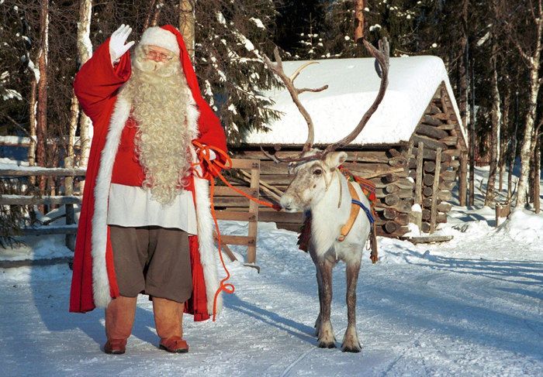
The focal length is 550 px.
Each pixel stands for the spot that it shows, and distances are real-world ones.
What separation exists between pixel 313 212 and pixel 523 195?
642 inches

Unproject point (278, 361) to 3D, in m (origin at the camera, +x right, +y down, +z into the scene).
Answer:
(0.05, 1.24, 3.96)

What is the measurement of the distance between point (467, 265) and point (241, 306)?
18.5 ft

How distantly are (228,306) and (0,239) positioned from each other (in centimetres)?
369

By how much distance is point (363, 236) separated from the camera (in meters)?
4.81

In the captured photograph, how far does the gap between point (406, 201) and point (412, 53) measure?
1327cm

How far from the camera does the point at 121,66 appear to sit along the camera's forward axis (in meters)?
4.24

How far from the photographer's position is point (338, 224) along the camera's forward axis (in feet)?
15.0

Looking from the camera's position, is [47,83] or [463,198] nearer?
[47,83]

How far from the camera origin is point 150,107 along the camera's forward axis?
423cm

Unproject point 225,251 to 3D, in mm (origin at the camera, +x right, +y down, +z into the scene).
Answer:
(-786, 1084, 9391)

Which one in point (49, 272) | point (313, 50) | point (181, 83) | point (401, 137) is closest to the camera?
point (181, 83)

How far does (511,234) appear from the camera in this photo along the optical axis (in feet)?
46.9

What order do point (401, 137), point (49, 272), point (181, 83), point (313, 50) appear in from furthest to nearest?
point (313, 50)
point (401, 137)
point (49, 272)
point (181, 83)

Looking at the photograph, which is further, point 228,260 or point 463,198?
point 463,198

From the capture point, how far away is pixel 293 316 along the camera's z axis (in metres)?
5.79

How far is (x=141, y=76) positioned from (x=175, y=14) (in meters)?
7.35

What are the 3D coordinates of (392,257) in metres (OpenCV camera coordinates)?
(2.36, 1.35, 10.78)

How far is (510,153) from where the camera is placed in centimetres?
2541

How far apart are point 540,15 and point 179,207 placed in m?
17.9

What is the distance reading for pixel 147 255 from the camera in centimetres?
427

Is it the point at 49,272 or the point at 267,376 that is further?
the point at 49,272

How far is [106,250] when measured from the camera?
400 cm
